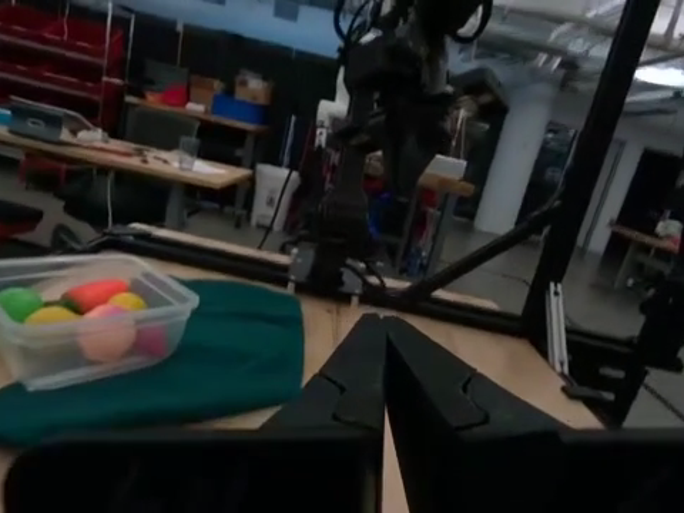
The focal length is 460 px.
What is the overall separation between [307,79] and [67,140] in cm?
379.0

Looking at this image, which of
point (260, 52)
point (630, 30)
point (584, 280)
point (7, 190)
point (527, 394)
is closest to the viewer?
point (527, 394)

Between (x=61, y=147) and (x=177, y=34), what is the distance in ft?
13.871

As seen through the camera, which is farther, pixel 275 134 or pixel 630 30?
pixel 275 134

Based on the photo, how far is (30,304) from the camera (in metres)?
0.446

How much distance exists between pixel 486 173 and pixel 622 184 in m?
1.613

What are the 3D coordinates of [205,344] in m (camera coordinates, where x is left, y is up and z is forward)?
(0.153, -0.099, 0.518)

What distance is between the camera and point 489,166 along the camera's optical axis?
5.512 meters

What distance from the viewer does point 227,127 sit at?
588.5 centimetres

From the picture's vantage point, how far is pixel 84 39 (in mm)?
5743

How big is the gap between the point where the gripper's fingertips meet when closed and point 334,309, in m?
0.632

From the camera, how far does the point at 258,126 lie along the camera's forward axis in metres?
5.754

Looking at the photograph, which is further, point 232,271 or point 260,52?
point 260,52

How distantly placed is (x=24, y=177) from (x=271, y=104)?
9.679ft

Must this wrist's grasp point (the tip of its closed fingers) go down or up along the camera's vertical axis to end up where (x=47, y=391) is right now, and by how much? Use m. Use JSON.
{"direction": "down", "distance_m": 0.095}

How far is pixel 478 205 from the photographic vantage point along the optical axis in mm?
5560

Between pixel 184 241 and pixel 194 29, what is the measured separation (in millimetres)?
5953

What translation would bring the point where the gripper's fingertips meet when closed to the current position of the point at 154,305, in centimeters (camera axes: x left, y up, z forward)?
(22.2, -3.6, 41.1)

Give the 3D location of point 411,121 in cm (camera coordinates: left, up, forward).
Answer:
(-6.6, 12.9, 44.4)

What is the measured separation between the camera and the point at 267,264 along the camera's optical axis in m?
0.840

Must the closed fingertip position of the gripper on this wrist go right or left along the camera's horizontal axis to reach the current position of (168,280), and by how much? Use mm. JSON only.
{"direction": "left", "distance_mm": 201}

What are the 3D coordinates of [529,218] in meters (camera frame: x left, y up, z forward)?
(-0.314, 0.063, 0.772)

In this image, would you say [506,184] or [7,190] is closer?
[7,190]

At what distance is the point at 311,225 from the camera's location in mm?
767

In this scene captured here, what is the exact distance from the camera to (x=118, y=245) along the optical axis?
31.13 inches

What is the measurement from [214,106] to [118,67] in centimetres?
135.1

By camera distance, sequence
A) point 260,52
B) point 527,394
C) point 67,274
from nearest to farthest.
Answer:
point 67,274
point 527,394
point 260,52
